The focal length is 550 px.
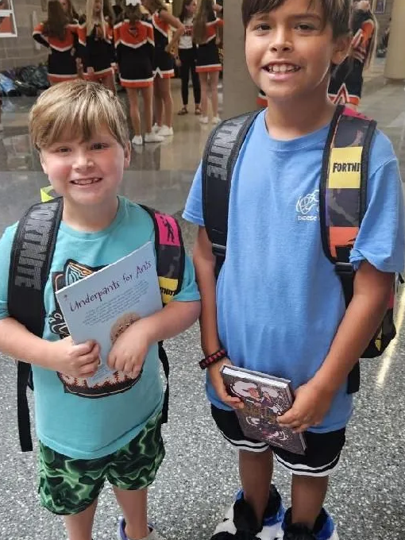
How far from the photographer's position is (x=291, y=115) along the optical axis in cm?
116

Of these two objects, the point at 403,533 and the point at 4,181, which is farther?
the point at 4,181

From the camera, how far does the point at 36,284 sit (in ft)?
3.71

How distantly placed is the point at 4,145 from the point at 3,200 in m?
2.71

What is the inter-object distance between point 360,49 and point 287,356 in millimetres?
4377

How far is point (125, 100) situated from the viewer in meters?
11.4

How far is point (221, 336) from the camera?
1.36 meters

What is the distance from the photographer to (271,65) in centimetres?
111

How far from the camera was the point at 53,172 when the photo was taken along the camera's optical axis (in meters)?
1.09

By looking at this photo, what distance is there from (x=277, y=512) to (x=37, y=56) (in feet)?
53.9

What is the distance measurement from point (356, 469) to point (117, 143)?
1.46 meters

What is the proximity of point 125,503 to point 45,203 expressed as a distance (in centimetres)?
84

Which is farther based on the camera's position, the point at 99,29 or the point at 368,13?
the point at 99,29

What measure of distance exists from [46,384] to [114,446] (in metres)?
0.22

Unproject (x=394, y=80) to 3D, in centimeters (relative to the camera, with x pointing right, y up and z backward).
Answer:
(533, 525, -1547)

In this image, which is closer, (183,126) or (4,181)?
(4,181)

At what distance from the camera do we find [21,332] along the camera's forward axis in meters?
1.14

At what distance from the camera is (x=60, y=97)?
1.10 meters

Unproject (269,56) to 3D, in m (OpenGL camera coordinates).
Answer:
(0.13, 0.42, -1.10)

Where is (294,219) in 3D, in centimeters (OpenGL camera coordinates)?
(19, 10, -116)

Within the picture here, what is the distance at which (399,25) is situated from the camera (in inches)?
594

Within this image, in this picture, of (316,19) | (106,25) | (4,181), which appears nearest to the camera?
(316,19)

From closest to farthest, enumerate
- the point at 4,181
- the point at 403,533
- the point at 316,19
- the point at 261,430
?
the point at 316,19 → the point at 261,430 → the point at 403,533 → the point at 4,181
